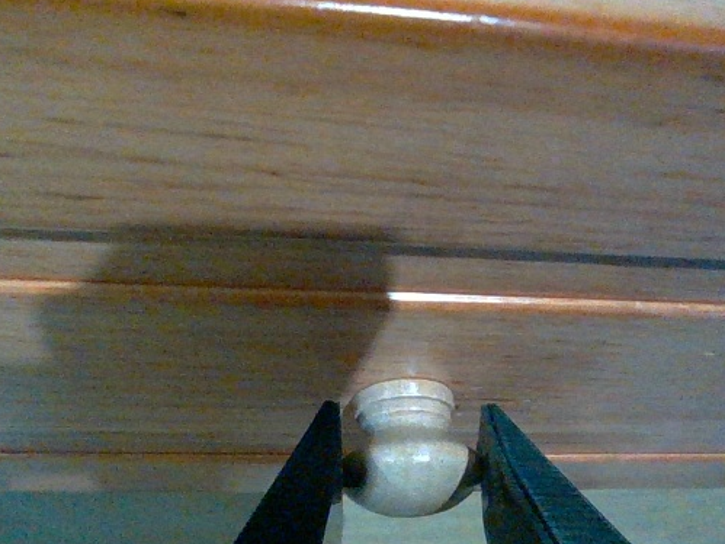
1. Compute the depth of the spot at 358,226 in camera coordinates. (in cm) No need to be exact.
6 cm from the camera.
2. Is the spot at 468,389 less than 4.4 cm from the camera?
No
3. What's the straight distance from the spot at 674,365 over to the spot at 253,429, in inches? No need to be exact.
approx 3 in
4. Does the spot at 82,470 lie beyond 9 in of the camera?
No
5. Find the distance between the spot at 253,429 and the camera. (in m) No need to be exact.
Around 0.11 m.
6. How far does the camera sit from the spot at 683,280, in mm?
77 mm, roughly.
